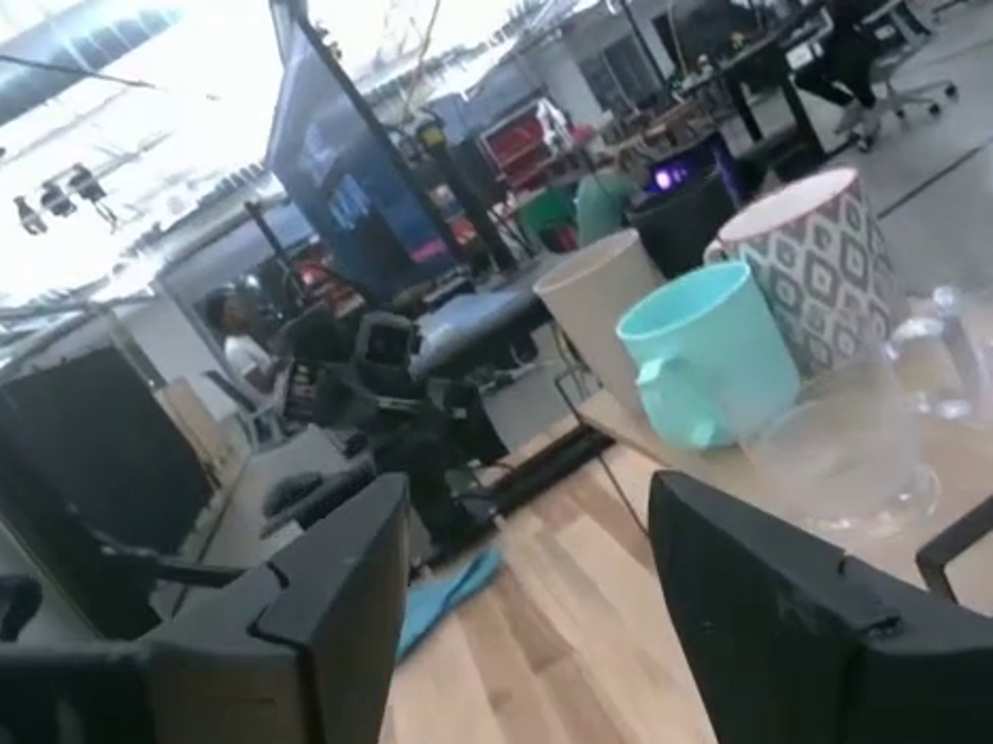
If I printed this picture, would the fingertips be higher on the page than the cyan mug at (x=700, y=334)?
No
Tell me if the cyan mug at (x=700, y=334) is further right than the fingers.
Yes
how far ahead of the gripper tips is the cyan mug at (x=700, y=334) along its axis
27.1 cm
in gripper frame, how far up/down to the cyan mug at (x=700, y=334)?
5.6 cm down
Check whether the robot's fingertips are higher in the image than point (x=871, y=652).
Yes
